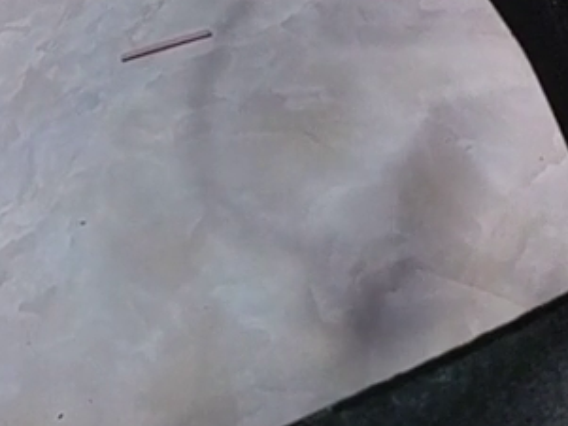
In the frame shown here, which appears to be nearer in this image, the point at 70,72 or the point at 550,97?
the point at 550,97

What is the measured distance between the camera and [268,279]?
0.170m

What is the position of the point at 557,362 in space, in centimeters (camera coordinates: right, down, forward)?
(2.7, 1.5, 6.2)

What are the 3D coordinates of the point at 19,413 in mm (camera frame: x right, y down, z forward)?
(-64, 49, 149)

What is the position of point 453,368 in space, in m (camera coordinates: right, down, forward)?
(0.017, 0.015, 0.064)

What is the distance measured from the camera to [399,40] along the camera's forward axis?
0.763ft

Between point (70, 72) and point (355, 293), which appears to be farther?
point (70, 72)

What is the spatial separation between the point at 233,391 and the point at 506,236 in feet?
0.266

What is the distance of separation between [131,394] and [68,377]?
0.057ft

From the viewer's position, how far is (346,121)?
0.206 metres

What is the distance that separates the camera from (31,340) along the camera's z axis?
0.535 feet

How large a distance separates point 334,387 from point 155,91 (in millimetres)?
127

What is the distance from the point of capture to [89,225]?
0.188 m

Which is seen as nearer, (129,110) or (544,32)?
(544,32)

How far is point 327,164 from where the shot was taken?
194 mm

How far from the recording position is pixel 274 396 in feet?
0.485

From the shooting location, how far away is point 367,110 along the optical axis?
0.685ft

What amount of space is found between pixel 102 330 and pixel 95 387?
0.016m

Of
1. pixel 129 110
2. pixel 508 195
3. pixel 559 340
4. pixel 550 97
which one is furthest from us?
pixel 129 110

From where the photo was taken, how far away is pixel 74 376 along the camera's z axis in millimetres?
155

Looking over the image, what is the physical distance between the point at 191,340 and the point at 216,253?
0.027 metres

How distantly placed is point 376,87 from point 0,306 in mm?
135

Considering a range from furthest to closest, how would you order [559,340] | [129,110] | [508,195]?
[129,110], [508,195], [559,340]
